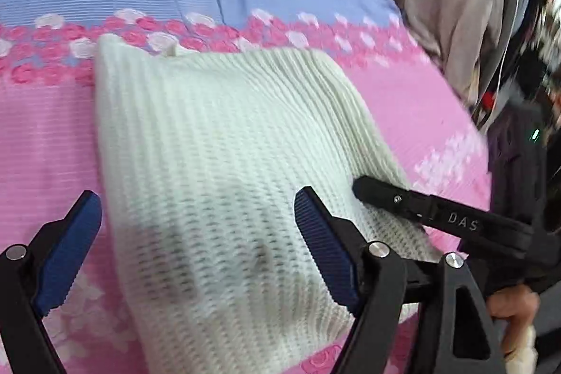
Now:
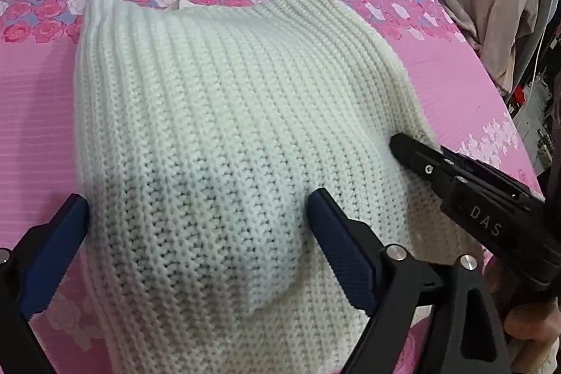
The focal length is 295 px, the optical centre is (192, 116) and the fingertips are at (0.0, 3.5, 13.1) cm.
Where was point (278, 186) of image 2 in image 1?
[263, 212]
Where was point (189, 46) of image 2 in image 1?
[189, 95]
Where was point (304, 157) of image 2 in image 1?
[283, 191]
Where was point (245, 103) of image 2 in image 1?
[237, 148]
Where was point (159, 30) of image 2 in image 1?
[164, 79]
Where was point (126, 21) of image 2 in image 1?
[136, 71]
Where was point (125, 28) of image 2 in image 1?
[136, 77]
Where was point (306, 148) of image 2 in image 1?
[283, 184]
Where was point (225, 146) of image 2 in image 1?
[223, 184]
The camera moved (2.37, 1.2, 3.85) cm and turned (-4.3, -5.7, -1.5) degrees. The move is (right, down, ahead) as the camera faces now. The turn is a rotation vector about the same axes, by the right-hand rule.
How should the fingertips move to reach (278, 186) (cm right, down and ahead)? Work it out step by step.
Same point in image 1: (263, 212)
Lens distortion: too large to triangulate
Depth ≈ 11.9 cm
Right of the camera ≈ 3.7 cm
Down from the camera ≈ 3.0 cm
From the fingertips = (right, down, depth) - fingertips = (3.7, 3.0, 11.9) - (0.0, 3.5, 13.1) = (3.7, -0.5, -1.2) cm
Between the fingers? maybe
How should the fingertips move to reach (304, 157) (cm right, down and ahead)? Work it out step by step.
Same point in image 1: (283, 191)
Lens distortion: too large to triangulate
Depth ≈ 12.9 cm
Right of the camera ≈ 5.2 cm
Down from the camera ≈ 1.9 cm
From the fingertips = (right, down, depth) - fingertips = (5.2, 1.9, 12.9) - (0.0, 3.5, 13.1) = (5.2, -1.6, -0.2) cm
Between the fingers? no
